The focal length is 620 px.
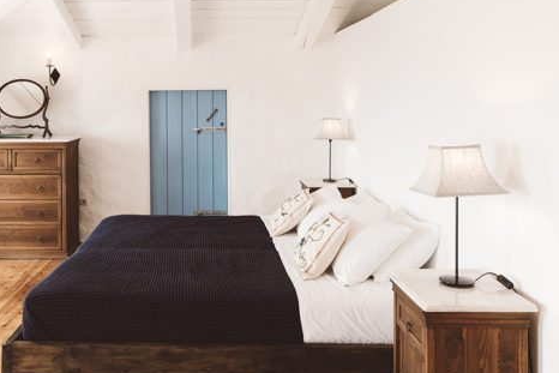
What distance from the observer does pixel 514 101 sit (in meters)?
2.43

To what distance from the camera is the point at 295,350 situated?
296 cm

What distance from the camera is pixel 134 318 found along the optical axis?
2.91 meters

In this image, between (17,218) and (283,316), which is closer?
(283,316)

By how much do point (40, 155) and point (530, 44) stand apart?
406 cm

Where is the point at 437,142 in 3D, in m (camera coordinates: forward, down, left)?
(3.22, -0.23, -0.76)

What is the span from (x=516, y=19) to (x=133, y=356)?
214 centimetres

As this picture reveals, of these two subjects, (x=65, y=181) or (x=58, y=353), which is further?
(x=65, y=181)

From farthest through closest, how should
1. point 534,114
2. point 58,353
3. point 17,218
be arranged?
point 17,218 > point 58,353 > point 534,114

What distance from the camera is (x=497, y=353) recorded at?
2.35 meters

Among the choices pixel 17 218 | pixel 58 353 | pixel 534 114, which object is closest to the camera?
pixel 534 114

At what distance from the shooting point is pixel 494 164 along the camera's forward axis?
8.56 feet

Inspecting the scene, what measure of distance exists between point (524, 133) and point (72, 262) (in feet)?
7.66

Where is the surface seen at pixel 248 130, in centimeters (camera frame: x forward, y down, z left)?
(580, -54, 30)

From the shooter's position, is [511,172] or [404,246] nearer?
[511,172]

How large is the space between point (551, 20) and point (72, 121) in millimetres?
4554

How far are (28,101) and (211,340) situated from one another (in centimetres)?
370

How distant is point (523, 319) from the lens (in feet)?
7.68

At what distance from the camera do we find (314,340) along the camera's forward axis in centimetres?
298

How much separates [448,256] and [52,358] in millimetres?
1921

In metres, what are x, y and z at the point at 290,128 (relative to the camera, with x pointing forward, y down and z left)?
(5.84, -0.55, -0.09)

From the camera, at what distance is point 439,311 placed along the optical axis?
230 cm

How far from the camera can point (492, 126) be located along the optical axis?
2.62m
